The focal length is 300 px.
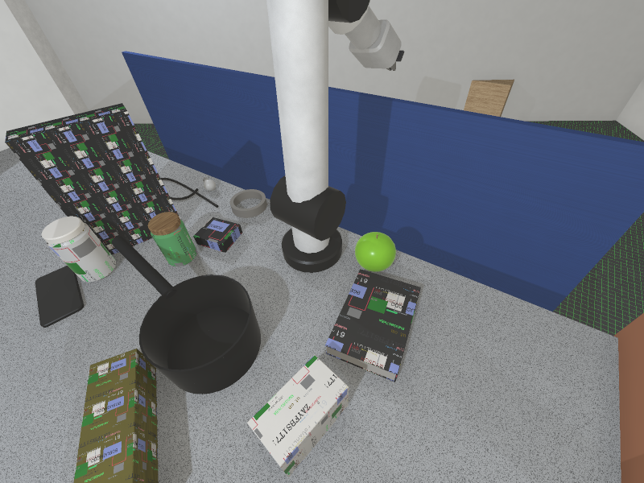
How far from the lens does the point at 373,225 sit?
114.2 cm

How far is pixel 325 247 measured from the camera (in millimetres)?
651

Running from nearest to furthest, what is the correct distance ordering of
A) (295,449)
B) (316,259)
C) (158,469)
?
(295,449)
(158,469)
(316,259)

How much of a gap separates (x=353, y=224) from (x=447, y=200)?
38.8 centimetres

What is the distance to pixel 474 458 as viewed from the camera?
407 millimetres

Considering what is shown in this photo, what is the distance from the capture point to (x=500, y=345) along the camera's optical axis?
1.693ft

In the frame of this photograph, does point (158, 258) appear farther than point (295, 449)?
Yes

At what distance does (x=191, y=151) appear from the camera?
1541 mm

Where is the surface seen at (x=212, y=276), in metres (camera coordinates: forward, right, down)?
(0.532, -0.192, 0.062)

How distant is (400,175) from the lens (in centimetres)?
93.8

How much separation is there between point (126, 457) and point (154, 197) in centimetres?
51.2

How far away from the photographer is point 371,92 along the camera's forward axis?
2.597m

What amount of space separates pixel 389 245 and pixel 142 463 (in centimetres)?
50.1

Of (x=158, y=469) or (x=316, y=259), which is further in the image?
(x=316, y=259)

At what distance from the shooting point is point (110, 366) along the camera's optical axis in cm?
44.7

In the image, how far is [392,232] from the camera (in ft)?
3.632

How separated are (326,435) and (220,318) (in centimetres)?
27.8

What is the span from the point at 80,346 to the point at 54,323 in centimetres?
9.3

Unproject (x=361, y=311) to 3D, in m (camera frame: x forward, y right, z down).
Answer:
(0.541, 0.070, 0.126)

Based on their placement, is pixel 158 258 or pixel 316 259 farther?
pixel 158 258

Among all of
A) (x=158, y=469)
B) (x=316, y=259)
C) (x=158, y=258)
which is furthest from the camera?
(x=158, y=258)

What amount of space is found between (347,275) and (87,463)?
47.6cm

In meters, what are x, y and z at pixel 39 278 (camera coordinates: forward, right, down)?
(0.659, -0.618, 0.082)
